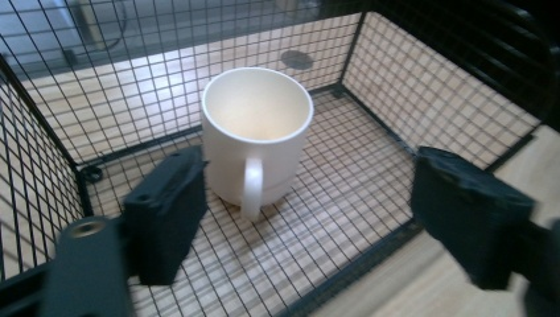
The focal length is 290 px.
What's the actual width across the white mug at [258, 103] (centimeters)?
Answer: ~7.4 centimeters.
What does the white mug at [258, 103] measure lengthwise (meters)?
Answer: ~0.115 meters.
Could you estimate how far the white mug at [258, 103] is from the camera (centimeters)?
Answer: ~25.7 centimeters.
